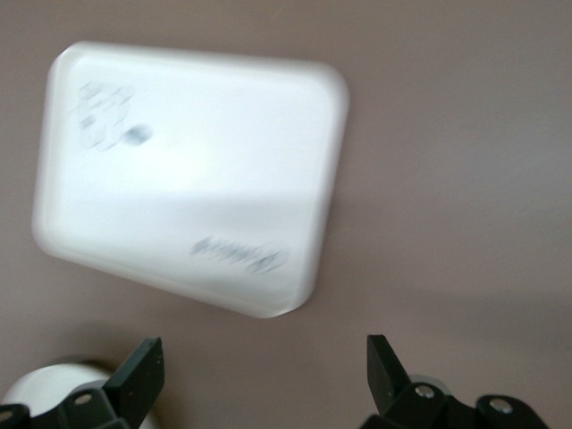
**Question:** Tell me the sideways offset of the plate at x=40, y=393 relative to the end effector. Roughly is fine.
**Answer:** Left 10 in

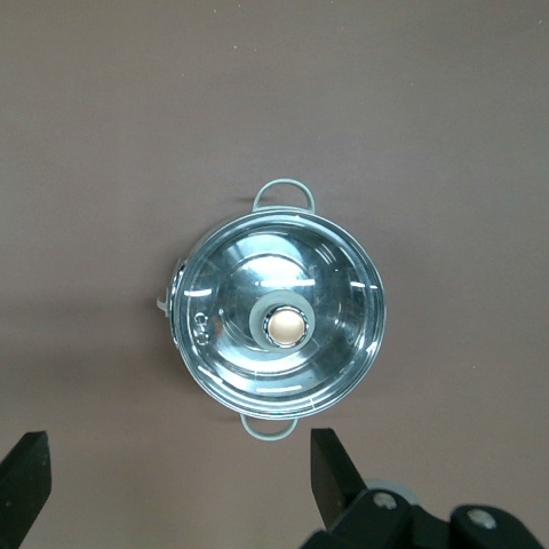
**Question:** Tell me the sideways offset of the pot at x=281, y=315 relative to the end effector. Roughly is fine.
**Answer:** Right 3 in

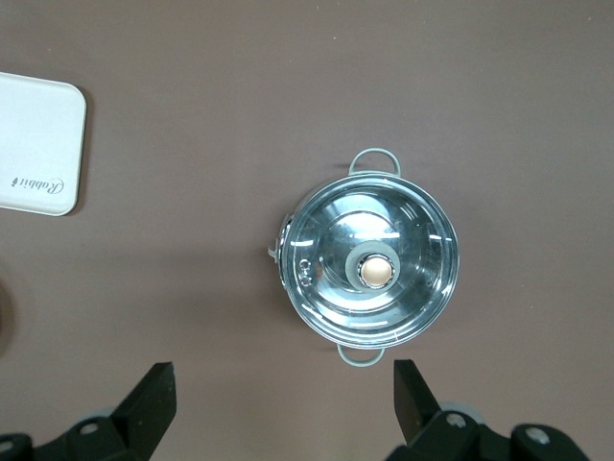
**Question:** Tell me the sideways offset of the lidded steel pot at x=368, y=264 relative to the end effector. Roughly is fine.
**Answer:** Right 3 in

